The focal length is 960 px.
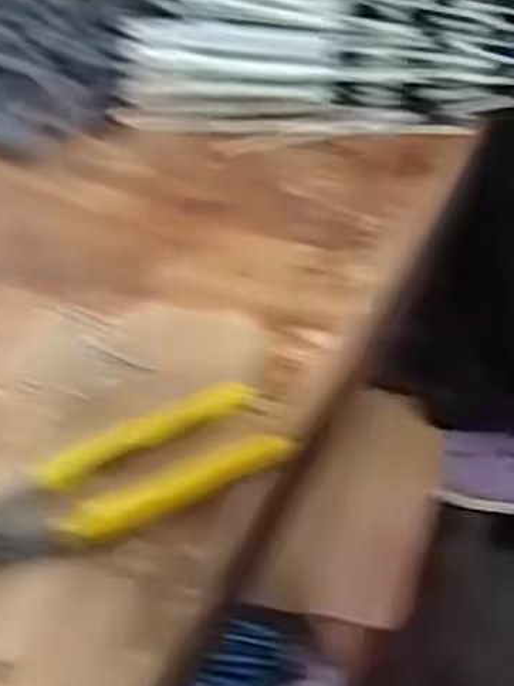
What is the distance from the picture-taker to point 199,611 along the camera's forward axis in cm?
40.2

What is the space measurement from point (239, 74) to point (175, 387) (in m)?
0.286

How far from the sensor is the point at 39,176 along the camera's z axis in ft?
2.194

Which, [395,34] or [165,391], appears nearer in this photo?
[165,391]

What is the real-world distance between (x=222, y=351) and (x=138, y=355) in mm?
47

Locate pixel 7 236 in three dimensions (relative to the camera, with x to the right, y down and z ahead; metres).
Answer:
(-0.161, -0.069, 0.617)

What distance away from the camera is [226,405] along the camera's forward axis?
1.548 ft

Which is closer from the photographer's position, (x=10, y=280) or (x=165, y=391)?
(x=165, y=391)

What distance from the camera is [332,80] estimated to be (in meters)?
0.655

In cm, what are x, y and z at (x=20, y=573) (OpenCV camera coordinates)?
(-10.3, 9.9, 42.1)

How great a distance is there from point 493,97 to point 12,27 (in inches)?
16.47

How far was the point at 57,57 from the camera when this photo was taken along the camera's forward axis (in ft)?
2.579

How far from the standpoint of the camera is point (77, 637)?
39.7cm

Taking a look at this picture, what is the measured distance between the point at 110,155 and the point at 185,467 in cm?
31.6

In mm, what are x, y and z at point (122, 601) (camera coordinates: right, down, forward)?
(-56, 107, 404)

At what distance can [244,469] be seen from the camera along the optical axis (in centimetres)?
44.2

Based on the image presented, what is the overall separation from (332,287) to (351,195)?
0.091m

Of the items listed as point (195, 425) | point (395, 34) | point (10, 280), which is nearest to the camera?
point (195, 425)

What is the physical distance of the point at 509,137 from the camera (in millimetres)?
885

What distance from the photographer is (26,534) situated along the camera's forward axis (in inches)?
16.92

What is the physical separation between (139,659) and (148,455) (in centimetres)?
10.0

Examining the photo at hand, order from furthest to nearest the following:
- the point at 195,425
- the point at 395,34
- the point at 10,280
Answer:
the point at 395,34
the point at 10,280
the point at 195,425

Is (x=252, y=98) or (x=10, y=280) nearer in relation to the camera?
(x=10, y=280)
